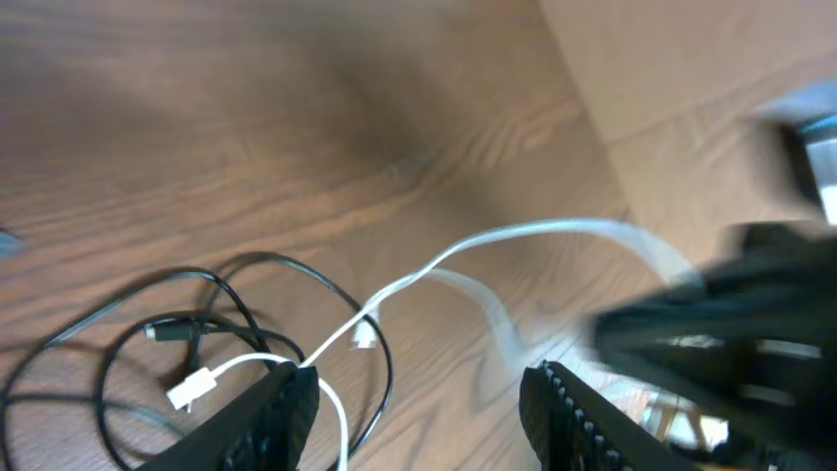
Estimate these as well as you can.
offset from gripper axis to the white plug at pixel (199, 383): Left 147 mm / down 140 mm
